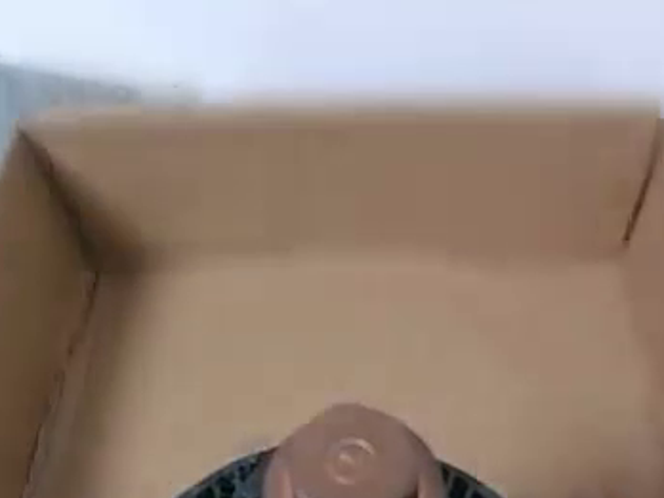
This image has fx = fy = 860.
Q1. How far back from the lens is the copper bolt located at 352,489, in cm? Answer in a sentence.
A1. From where the picture was taken, the copper bolt located at 352,489 is about 10.5 centimetres away.

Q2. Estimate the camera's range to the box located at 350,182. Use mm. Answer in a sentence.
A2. The distance from the camera to the box located at 350,182 is 278 millimetres.

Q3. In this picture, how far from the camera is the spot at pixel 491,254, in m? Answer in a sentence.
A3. The camera is separated from the spot at pixel 491,254 by 0.298 metres.

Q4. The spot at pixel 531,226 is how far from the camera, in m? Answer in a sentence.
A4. The distance from the camera to the spot at pixel 531,226 is 0.287 metres.

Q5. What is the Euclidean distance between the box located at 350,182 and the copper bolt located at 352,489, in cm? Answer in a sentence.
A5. distance from the box located at 350,182 to the copper bolt located at 352,489 is roughly 18.1 centimetres

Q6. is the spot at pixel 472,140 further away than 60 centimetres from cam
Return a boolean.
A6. false

